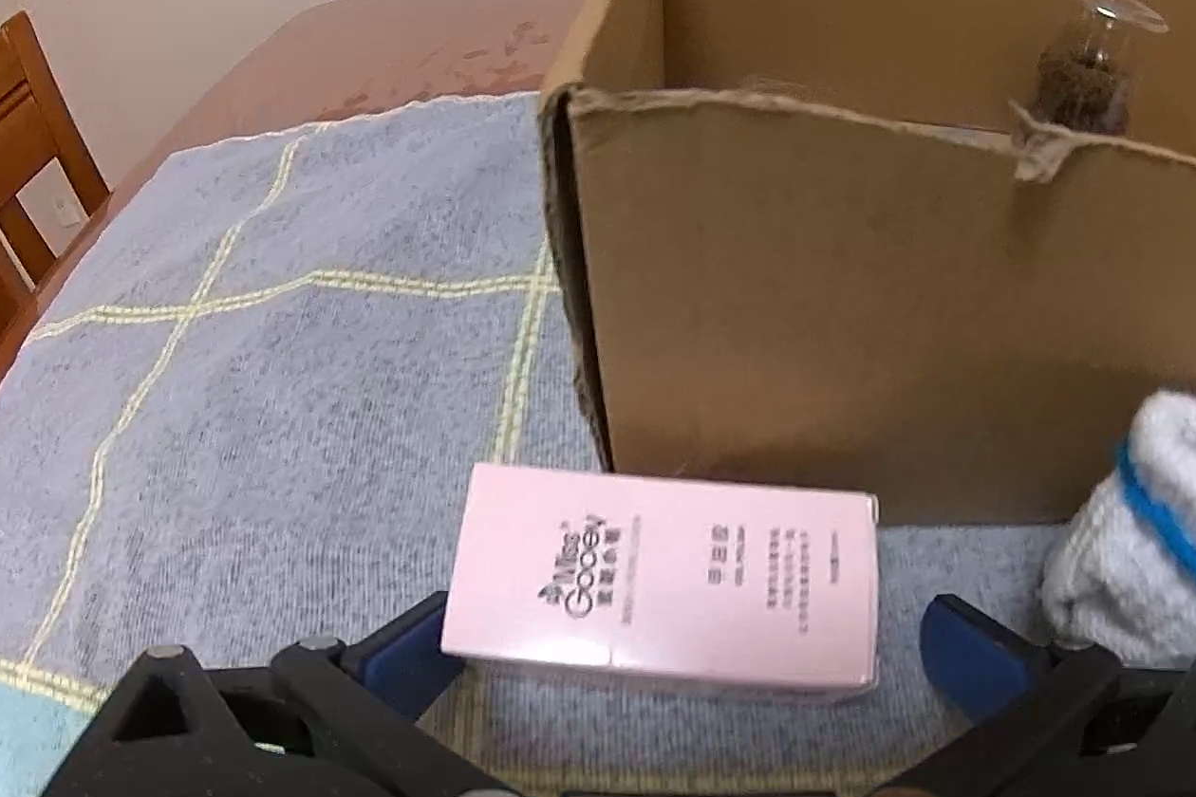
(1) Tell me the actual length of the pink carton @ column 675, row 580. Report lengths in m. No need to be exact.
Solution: 0.08 metres
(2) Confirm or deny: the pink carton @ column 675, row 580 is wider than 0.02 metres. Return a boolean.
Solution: True
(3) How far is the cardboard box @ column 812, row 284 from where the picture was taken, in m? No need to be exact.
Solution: 0.10 metres
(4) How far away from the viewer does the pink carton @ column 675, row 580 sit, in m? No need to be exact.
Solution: 0.12 metres
